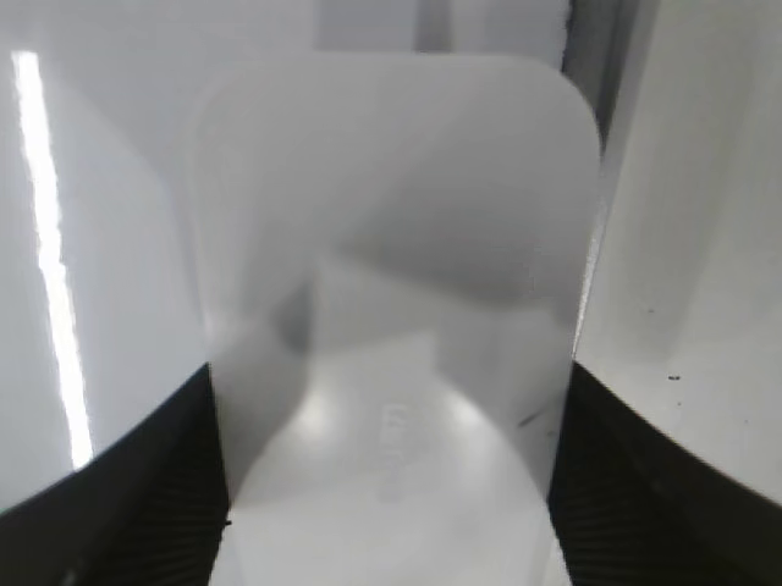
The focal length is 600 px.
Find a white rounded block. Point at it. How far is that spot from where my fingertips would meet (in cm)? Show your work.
Where the fingertips would meet: at (388, 395), depth ≈ 12.1 cm
White rounded block: at (391, 304), depth ≈ 9.5 cm
Forward = object depth - fingertip depth = 9.5 - 12.1 = -2.6 cm
Right of the fingertips ≈ 0.1 cm
Down from the fingertips ≈ -2.0 cm
Total distance = √(forward² + right² + down²) = √((-2.6)² + 0.1² + (-2.0)²) = 3.3 cm
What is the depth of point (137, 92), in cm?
14.1
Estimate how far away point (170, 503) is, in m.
0.081
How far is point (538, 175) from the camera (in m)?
0.089
